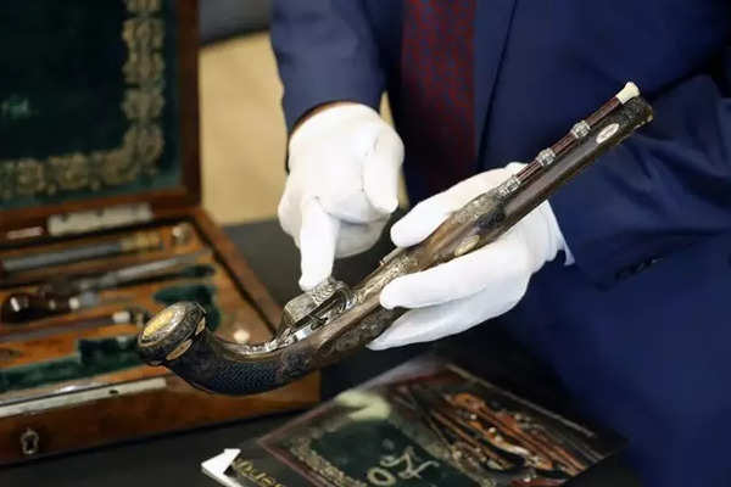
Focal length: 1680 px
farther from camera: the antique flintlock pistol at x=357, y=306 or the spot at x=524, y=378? spot at x=524, y=378
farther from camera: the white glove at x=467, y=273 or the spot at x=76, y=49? spot at x=76, y=49
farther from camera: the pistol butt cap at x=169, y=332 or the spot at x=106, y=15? spot at x=106, y=15
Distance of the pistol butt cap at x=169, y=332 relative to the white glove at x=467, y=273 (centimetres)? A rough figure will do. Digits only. 22
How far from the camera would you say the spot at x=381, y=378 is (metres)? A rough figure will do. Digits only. 1.40
